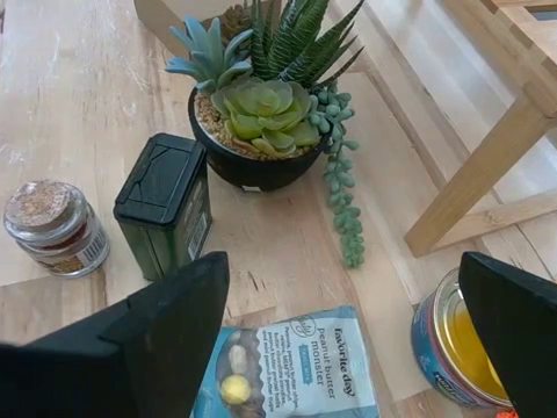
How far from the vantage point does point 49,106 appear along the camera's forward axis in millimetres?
325

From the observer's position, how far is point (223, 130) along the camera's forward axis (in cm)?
24.9

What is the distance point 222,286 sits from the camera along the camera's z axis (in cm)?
10.0

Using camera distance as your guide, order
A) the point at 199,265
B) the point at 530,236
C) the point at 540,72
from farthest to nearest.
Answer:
the point at 530,236, the point at 540,72, the point at 199,265

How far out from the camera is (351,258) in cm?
27.6

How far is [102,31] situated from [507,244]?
0.427 meters

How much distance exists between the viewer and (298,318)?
23.4 cm

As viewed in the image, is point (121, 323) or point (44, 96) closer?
point (121, 323)

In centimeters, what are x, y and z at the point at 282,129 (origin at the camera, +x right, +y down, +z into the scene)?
(0.3, -5.2, 24.6)

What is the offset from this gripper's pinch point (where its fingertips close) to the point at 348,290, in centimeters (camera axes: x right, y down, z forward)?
(3.1, 4.1, 16.1)

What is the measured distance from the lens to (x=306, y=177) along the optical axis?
0.319 metres

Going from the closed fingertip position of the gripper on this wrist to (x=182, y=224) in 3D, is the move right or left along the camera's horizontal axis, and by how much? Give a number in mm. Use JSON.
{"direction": "left", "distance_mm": 71}

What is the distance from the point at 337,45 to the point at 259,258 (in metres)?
0.157

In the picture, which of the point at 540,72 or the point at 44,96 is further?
the point at 44,96

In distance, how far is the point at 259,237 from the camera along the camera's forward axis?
28.3 cm

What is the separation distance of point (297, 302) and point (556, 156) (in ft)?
1.072

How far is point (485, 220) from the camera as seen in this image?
1.023 ft

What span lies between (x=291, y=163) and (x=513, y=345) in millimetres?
194

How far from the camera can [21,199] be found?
213mm

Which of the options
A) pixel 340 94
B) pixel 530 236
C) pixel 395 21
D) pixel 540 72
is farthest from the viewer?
pixel 395 21

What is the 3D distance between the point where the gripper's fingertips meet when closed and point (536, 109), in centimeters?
13.2

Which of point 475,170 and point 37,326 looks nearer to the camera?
point 475,170

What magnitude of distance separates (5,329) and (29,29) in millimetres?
283

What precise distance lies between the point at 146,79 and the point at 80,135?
0.082m

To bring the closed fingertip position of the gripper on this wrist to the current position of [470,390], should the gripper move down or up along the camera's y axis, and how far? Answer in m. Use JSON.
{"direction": "down", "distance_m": 0.086}

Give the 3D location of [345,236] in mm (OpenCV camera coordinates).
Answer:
(52, 21, 285)

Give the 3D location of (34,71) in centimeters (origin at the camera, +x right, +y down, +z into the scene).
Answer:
(-21.0, -11.9, 34.3)
